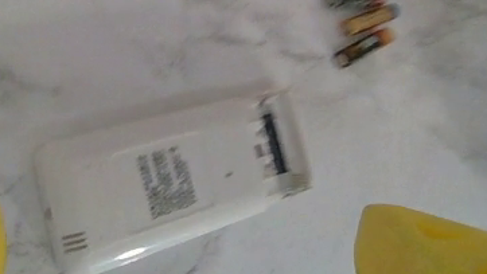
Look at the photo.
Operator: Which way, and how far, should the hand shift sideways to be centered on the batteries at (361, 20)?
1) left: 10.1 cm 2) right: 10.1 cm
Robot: 2
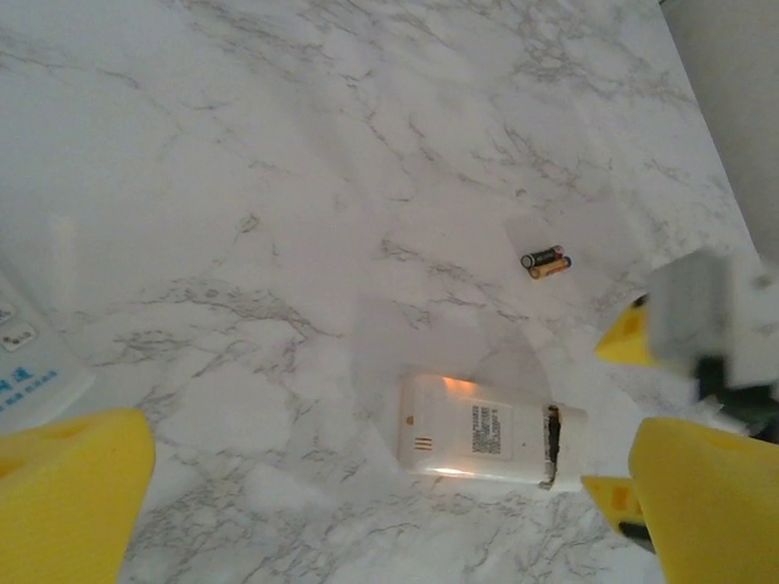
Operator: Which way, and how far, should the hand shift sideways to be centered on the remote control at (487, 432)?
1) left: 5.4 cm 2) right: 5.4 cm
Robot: 2
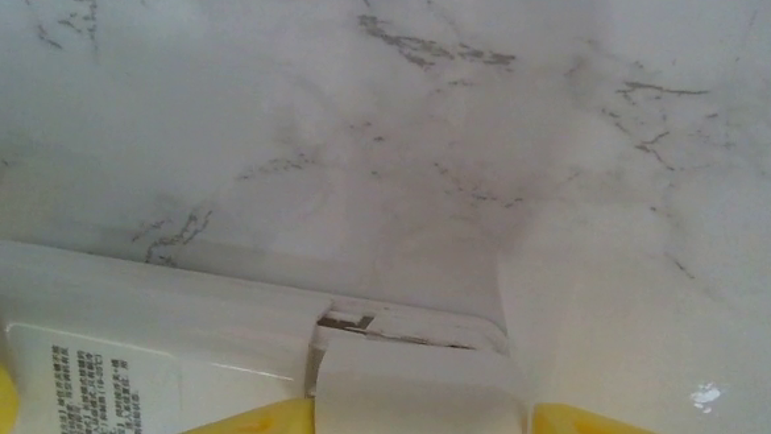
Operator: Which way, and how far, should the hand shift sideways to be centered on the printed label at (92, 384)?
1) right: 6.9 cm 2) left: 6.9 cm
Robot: 2
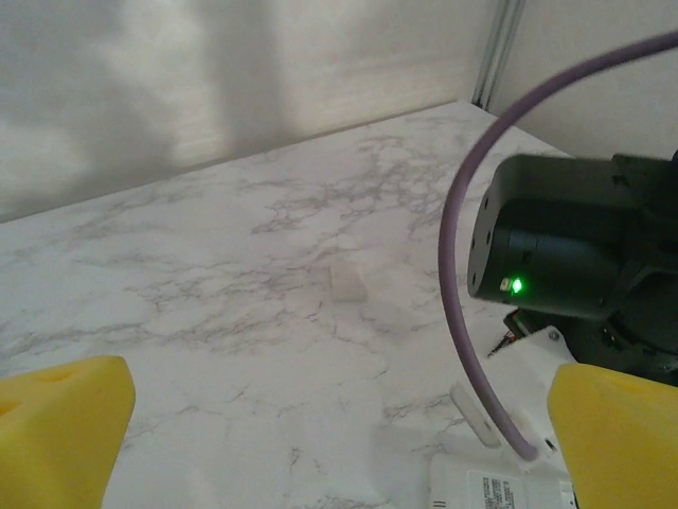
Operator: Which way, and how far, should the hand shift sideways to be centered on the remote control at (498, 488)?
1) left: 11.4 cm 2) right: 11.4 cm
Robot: 2
